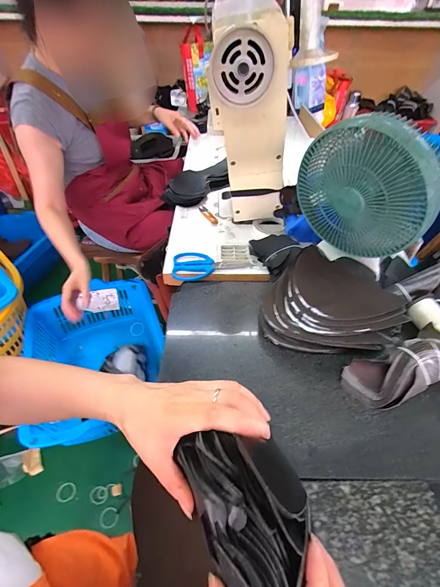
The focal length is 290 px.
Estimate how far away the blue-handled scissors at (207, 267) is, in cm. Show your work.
Opposite edges: (173, 266), (251, 266)
Actual span across the line of sight ≈ 18.0 cm
Span in the image = 251 - 173 = 78 px
Depth = focal length × actual span / span in the image = 290 × 18.0 / 78 = 66.9 cm
